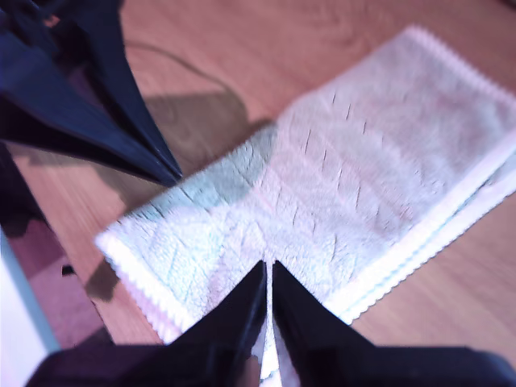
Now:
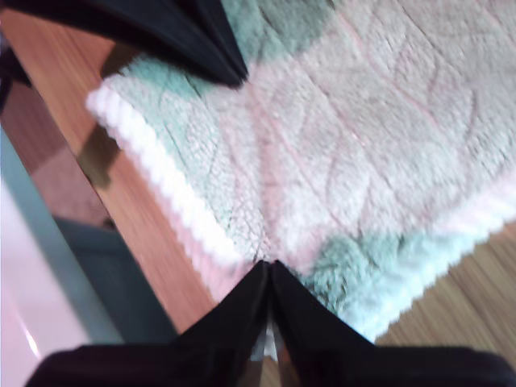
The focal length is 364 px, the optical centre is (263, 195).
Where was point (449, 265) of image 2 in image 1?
hidden
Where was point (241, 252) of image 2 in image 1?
hidden
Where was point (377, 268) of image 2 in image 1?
hidden
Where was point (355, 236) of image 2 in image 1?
hidden
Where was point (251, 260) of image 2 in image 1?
hidden
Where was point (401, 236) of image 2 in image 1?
hidden
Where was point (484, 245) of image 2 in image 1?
hidden
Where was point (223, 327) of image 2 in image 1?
on the gripper
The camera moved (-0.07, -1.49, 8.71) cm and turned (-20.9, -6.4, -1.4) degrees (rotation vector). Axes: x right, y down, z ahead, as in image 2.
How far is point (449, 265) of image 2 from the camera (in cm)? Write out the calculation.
Match in image 1: hidden, so can't triangulate
Depth: about 12.2 cm
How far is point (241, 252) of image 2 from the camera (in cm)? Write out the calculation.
Match in image 1: hidden, so can't triangulate
Depth: about 13.2 cm
